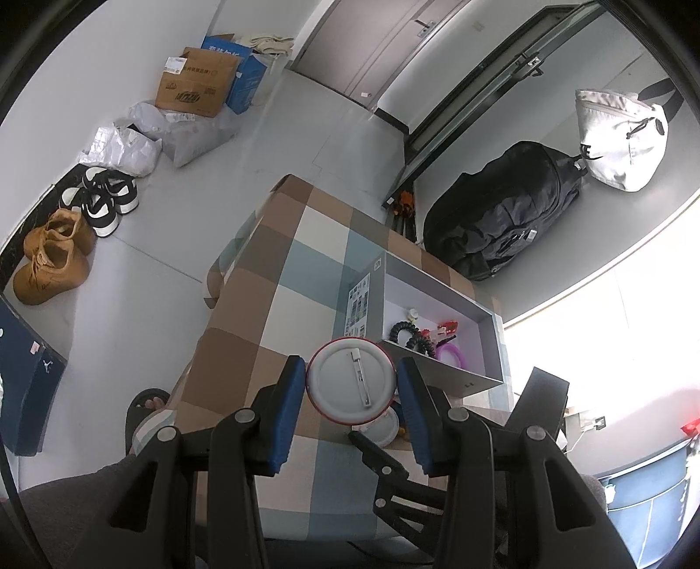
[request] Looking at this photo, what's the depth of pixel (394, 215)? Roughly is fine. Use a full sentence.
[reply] From the viewpoint of this photo, pixel (394, 215) is 1.2 m away.
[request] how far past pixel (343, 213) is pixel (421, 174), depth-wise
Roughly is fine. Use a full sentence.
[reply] Measured from the camera, pixel (421, 174) sits behind pixel (343, 213) by 1.0 m.
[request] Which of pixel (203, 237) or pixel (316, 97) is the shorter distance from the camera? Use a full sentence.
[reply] Out of pixel (203, 237) and pixel (316, 97), closest to the camera is pixel (203, 237).
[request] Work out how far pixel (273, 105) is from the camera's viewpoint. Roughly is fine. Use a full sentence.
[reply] The distance from the camera to pixel (273, 105) is 1.2 m.
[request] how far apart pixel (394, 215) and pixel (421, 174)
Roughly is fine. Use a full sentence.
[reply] Pixel (394, 215) and pixel (421, 174) are 0.4 m apart.
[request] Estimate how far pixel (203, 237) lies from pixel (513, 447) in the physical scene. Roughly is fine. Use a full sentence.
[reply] The distance of pixel (513, 447) from pixel (203, 237) is about 0.8 m.
